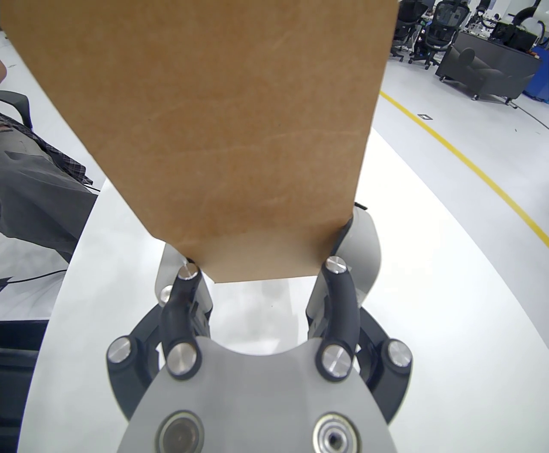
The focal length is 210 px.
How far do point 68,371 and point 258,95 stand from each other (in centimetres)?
32.3

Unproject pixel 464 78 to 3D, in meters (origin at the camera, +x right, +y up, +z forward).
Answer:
(2.676, 1.891, 2.409)

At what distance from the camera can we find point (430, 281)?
264 millimetres

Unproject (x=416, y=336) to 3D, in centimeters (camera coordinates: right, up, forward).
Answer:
(17.8, -13.5, 22.5)

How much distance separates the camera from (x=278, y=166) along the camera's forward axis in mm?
66

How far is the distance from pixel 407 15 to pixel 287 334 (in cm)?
446.1

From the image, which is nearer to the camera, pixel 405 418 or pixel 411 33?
pixel 405 418

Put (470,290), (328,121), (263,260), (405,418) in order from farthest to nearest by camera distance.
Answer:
(470,290), (405,418), (263,260), (328,121)

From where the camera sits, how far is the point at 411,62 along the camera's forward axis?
313.8cm

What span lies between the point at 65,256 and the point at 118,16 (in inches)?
29.65

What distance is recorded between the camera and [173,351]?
0.192 feet

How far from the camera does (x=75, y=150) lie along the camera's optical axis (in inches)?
54.03

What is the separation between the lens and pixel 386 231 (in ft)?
1.029

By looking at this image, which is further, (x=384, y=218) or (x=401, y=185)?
(x=401, y=185)

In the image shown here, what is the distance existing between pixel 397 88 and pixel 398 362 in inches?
127.19

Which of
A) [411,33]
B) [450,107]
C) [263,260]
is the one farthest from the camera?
[411,33]

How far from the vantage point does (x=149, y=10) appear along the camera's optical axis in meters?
0.038

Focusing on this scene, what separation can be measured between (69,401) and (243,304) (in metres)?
0.200

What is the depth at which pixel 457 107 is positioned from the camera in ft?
6.989

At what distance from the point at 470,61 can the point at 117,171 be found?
13.312ft

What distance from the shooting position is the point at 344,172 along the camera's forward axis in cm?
6.9

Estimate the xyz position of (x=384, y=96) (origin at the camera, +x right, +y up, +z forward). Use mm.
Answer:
(1339, 1371, 2163)

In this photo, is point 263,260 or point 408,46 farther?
point 408,46
